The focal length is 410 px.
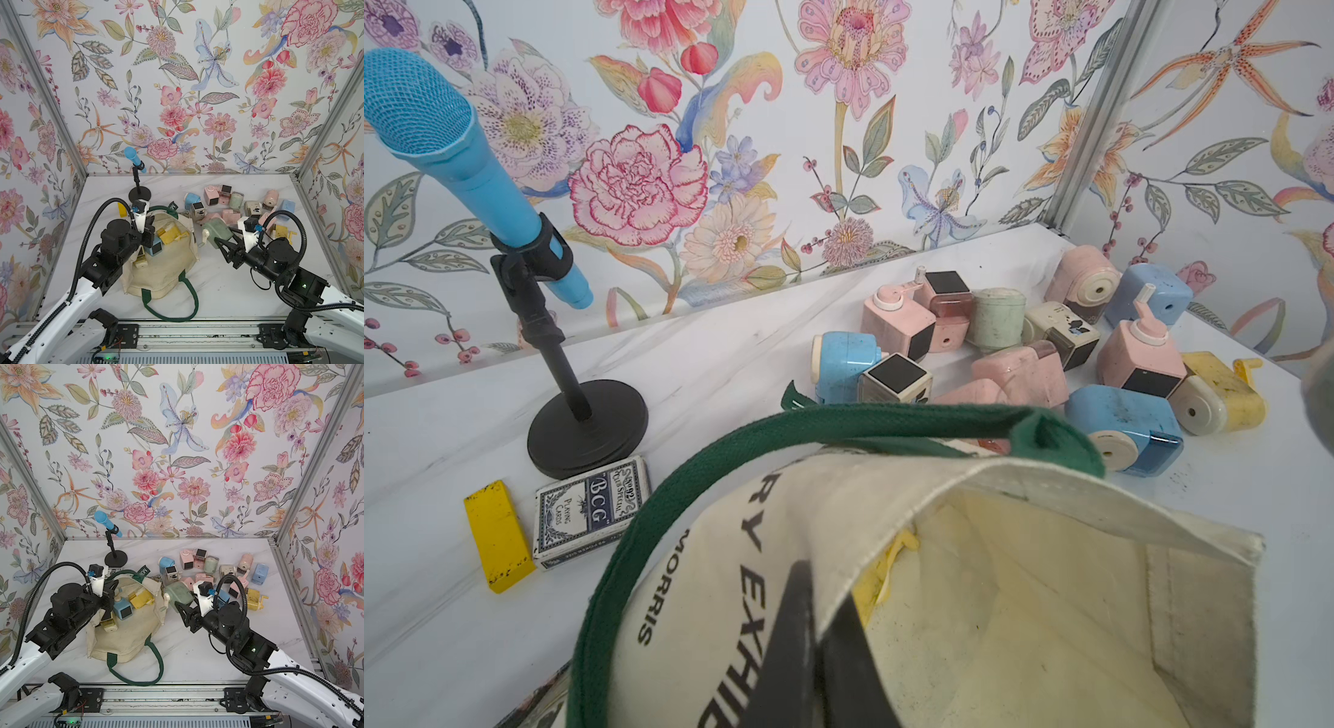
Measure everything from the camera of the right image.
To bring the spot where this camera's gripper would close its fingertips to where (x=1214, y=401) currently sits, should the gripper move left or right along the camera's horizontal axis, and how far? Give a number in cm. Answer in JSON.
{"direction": "right", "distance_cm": 37.8}

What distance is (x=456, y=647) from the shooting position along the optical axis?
27.6 centimetres

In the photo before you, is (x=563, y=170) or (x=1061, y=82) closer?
(x=563, y=170)

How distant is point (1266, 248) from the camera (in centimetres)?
59.9

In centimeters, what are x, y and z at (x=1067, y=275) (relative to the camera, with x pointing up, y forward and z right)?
(11.2, 56.3, 28.9)

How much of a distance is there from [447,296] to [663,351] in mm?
236

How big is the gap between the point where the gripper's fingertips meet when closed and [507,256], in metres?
0.330

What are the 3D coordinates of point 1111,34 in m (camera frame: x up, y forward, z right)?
(0.474, 0.646, 0.401)

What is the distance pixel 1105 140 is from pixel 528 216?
86.2cm

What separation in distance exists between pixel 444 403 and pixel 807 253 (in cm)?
47.1

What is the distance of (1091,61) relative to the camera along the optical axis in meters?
0.660

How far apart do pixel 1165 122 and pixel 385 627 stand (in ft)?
3.464

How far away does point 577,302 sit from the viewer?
0.377 m

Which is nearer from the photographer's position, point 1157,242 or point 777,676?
point 777,676

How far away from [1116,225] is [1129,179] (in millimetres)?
73

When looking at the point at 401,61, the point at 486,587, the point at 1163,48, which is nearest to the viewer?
the point at 401,61

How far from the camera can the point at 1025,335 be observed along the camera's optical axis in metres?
0.524

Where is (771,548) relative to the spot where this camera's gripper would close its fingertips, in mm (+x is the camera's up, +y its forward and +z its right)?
(3, 12, -14)

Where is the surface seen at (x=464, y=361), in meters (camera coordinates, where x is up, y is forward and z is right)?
(0.003, 0.472, -0.478)

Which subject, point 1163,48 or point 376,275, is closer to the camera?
point 376,275

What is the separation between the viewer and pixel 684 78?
41.2 centimetres

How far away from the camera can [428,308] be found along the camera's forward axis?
0.424 m

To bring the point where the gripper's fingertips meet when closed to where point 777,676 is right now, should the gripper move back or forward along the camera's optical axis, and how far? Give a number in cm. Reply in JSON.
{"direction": "back", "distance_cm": 3.1}

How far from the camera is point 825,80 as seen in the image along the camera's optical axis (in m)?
0.484

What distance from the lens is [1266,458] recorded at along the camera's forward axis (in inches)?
18.00

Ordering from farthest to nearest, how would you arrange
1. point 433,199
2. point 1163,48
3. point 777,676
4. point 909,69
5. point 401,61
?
point 1163,48
point 909,69
point 433,199
point 401,61
point 777,676

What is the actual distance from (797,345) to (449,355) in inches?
16.64
